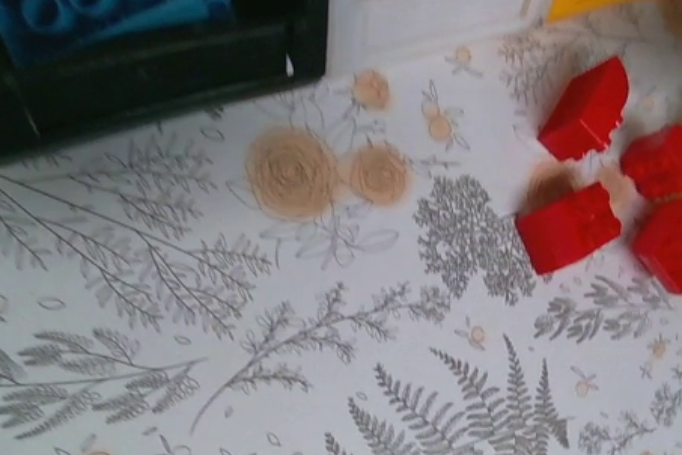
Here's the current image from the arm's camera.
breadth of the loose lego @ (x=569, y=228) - 32 mm
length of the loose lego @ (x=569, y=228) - 50 mm
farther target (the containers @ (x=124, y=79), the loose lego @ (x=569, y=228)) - the loose lego
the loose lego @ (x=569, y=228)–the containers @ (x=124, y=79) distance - 209 mm
